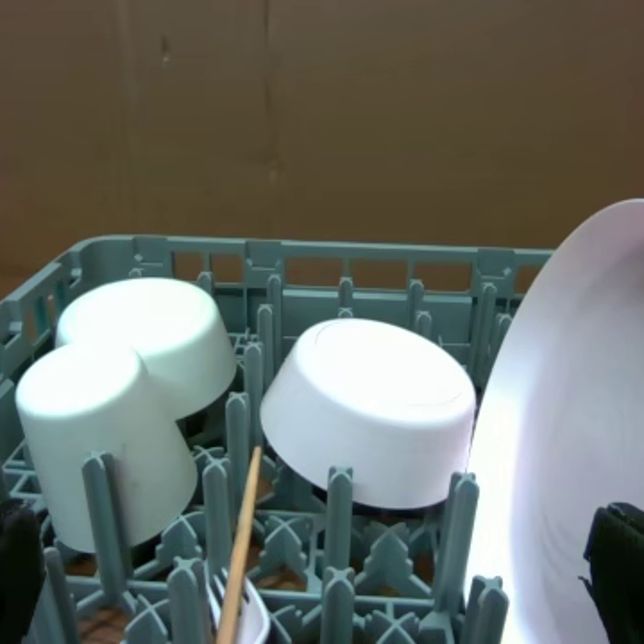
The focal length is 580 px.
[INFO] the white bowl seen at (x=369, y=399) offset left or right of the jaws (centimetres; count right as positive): 2.4
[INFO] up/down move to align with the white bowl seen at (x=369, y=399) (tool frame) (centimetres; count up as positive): -7.7
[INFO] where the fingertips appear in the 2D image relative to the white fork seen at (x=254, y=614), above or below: above
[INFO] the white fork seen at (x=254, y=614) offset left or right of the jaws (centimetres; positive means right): -2.6
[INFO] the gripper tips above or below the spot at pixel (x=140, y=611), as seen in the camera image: above
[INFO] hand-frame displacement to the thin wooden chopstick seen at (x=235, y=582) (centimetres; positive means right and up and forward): (-3.4, -13.2, 10.5)
